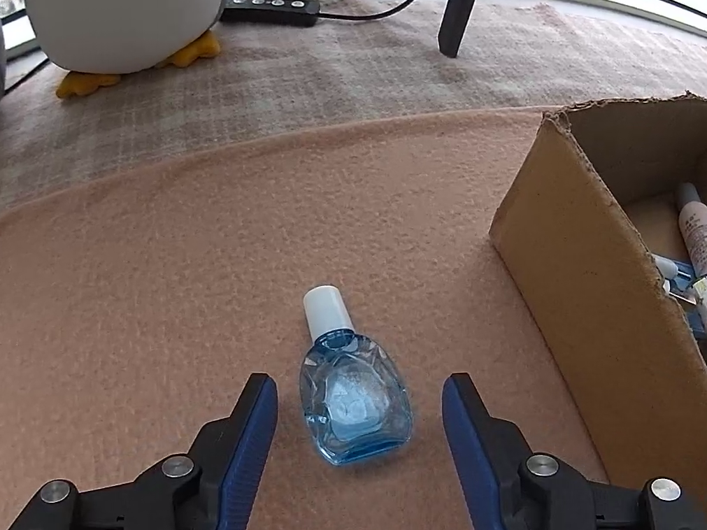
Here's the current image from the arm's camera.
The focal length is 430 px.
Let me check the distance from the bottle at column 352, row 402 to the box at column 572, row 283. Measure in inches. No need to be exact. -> 3
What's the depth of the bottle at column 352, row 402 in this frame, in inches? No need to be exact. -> 5
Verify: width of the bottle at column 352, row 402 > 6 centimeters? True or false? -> False.
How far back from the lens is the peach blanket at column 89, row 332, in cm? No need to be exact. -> 13
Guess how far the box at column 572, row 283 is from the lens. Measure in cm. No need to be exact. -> 12
